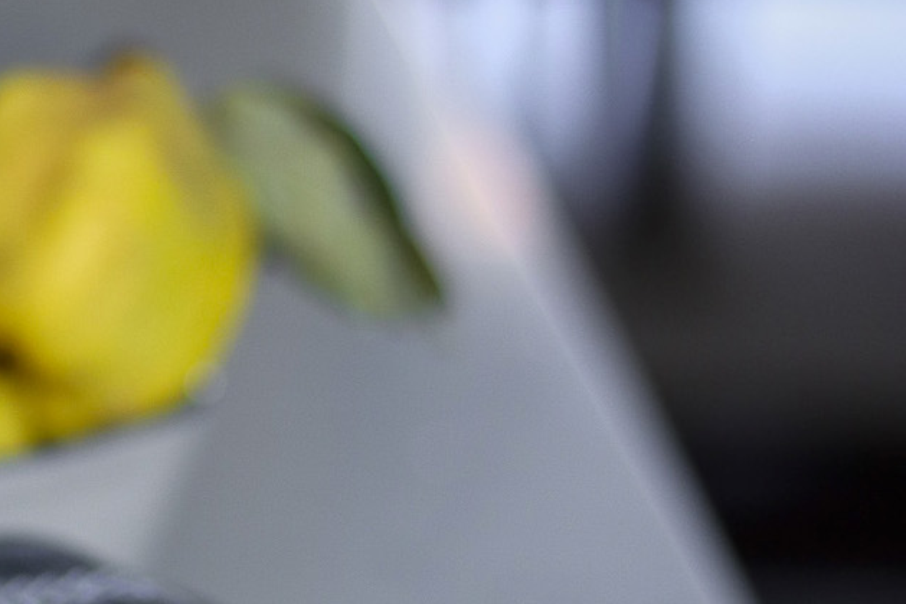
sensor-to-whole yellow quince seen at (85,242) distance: 37.4 in
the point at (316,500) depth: 46.6 in
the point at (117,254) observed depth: 37.7 in
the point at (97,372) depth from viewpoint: 38.1 in
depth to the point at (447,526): 45.9 in
